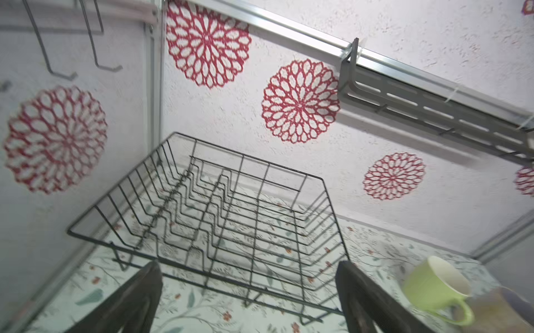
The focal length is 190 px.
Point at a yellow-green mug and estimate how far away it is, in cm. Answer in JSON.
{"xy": [436, 288], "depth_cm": 39.7}
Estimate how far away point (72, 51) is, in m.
0.289
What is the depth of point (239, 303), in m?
0.334
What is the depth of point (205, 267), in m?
0.363
